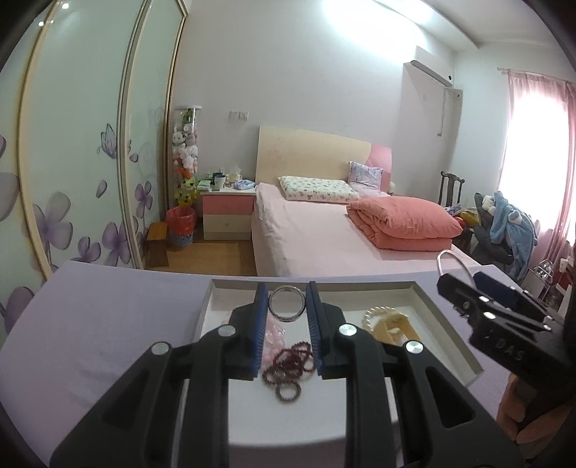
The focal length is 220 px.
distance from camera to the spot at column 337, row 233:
132.5 centimeters
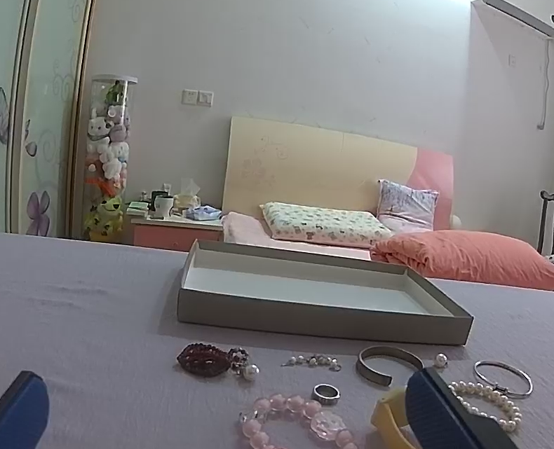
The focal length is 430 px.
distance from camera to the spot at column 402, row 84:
262.9 centimeters
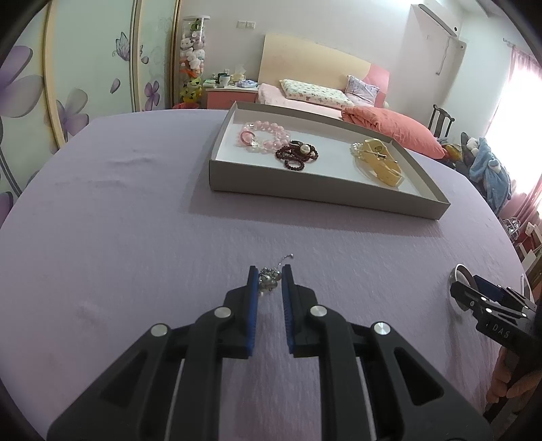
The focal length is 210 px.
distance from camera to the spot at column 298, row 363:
11.0 centimeters
